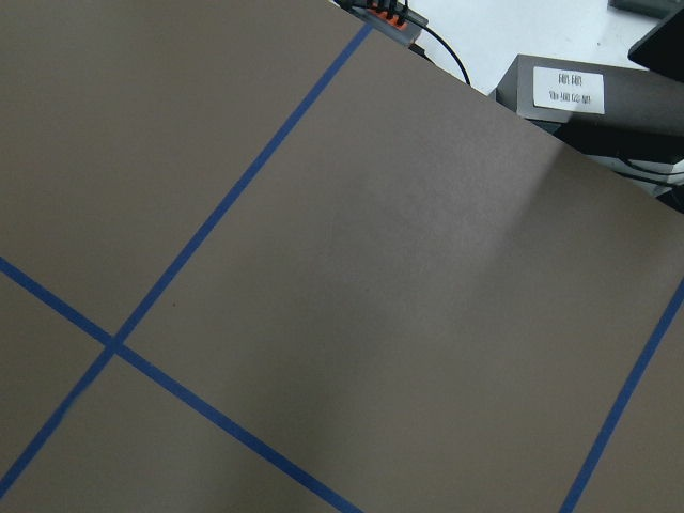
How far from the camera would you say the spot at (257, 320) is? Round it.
~44 cm
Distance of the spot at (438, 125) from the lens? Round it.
~49 cm
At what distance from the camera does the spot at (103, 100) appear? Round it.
~48 cm
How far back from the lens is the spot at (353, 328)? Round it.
~44 cm
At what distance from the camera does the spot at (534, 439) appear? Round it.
~43 cm
